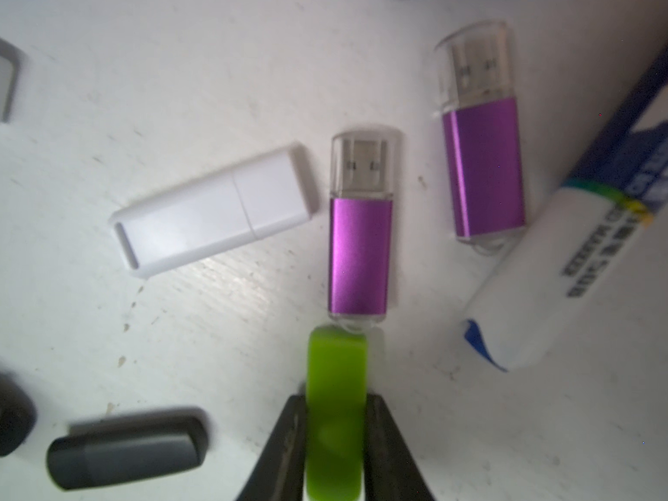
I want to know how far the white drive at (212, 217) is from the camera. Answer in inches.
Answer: 3.1
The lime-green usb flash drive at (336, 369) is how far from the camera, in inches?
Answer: 3.3
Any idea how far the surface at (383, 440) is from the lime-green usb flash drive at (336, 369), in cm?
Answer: 2.0
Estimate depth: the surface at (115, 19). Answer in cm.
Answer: 7.8
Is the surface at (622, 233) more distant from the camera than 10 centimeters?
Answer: no
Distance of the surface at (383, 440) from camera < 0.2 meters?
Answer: yes
